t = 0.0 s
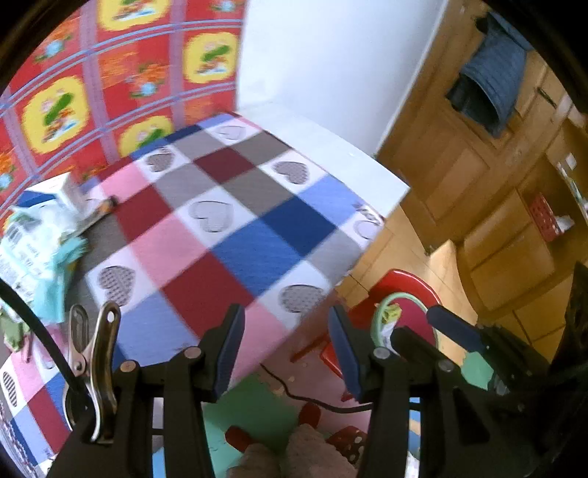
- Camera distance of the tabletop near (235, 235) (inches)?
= 10.3
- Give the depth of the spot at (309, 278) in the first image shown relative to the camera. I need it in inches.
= 9.9
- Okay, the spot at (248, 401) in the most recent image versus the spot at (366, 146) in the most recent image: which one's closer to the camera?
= spot at (248, 401) in the most recent image
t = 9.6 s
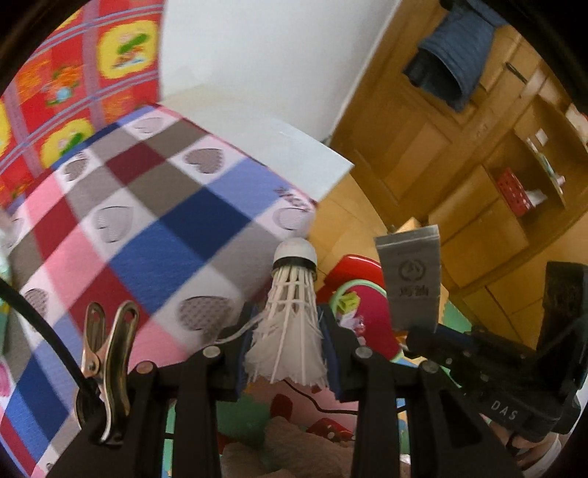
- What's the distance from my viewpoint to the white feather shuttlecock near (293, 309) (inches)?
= 4.0
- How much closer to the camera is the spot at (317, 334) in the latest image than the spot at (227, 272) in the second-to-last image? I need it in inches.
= 5.6
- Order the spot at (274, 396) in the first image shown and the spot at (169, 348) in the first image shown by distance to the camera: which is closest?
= spot at (169, 348) in the first image shown
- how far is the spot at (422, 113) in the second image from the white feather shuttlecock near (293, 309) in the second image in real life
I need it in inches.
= 54.6
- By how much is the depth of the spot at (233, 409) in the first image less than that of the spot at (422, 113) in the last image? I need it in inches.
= 7.1
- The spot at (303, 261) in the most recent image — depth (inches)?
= 4.8
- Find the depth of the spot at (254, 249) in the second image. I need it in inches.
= 9.2
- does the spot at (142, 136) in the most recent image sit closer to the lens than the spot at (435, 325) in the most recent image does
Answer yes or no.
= No
